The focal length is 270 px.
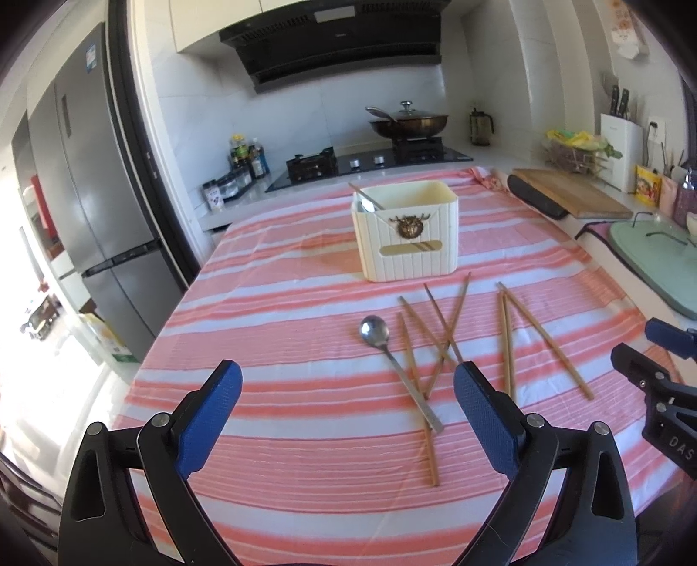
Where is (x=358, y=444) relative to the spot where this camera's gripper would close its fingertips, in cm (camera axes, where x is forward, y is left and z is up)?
(10.5, -1.2, -12.0)

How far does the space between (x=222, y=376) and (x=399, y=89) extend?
1.40 meters

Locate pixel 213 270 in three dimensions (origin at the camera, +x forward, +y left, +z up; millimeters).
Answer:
(614, 331, 45)

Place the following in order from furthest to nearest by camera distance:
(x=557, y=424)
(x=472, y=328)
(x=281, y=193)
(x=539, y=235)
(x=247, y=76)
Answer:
(x=247, y=76)
(x=281, y=193)
(x=539, y=235)
(x=472, y=328)
(x=557, y=424)

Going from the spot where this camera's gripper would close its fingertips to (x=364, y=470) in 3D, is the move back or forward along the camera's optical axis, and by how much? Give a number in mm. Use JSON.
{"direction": "forward", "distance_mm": 80}

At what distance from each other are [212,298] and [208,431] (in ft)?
1.58

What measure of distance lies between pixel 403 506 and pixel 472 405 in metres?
0.17

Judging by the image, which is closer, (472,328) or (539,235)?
(472,328)

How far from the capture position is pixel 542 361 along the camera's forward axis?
25.2cm

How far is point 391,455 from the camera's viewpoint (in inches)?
8.60

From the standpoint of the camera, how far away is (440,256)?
15.75 inches

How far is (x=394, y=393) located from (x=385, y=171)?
734 millimetres

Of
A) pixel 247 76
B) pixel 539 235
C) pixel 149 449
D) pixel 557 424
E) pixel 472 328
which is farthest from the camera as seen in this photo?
pixel 247 76

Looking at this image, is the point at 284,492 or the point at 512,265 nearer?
the point at 284,492

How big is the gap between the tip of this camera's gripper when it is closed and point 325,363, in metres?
0.21

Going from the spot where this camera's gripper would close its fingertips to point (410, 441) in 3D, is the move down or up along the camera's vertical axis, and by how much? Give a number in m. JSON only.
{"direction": "down", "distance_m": 0.114}

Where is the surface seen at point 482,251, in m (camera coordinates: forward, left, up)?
(0.447, -0.252, 0.068)

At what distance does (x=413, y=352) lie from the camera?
31.5 centimetres

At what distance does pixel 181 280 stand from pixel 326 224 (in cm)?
67.5

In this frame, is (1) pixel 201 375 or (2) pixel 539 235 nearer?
(1) pixel 201 375

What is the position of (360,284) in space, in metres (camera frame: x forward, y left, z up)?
(0.447, -0.023, 0.007)

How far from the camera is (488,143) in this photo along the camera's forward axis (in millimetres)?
1031

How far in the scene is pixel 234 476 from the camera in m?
0.22

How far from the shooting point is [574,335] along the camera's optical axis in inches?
10.25

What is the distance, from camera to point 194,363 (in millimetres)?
365

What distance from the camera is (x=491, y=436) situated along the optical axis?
7.0cm

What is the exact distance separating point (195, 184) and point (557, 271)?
109.7 cm
